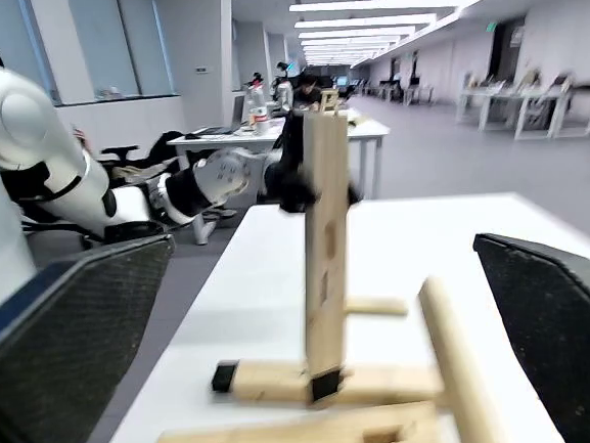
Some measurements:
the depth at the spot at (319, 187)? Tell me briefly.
Maybe 25.0 cm.
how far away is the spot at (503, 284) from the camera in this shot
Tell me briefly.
7.6 cm.
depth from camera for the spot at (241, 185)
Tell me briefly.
39.5 cm.
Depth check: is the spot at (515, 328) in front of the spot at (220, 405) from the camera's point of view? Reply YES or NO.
YES
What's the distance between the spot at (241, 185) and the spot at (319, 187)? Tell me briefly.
Roughly 16.9 cm.
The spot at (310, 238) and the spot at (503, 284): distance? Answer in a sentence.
The distance is about 18.2 cm.
